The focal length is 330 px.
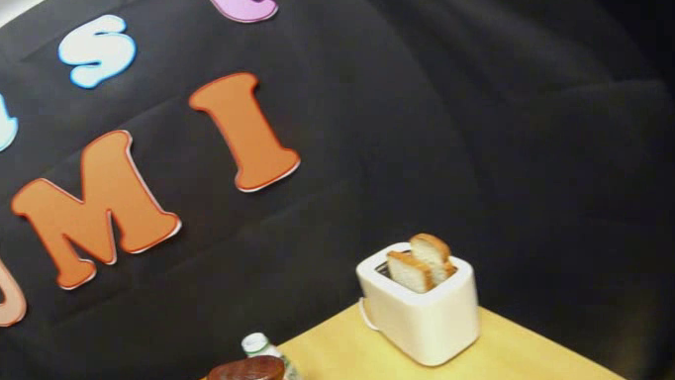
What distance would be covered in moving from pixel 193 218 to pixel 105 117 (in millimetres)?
358

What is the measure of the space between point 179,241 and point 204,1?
0.76m

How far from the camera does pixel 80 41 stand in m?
0.55

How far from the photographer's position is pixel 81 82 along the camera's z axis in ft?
1.83

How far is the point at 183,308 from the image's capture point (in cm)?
66.0

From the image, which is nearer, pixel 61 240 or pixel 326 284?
pixel 61 240

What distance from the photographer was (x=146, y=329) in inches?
24.41

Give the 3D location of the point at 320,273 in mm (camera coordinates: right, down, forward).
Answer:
(-39, 241, 794)

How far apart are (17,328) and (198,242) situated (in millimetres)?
655

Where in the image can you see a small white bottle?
[260, 344]

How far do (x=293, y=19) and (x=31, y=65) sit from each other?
2.411 ft

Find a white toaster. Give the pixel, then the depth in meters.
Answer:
[421,303], 0.409 meters

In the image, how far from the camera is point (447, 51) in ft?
2.50

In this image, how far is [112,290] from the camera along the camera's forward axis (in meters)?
0.58

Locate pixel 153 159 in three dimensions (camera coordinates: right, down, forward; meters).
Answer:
(-0.405, -0.091, 0.634)

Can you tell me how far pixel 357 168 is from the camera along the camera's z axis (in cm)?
83.5

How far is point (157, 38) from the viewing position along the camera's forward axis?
0.64 m

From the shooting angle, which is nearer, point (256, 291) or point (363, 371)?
point (363, 371)
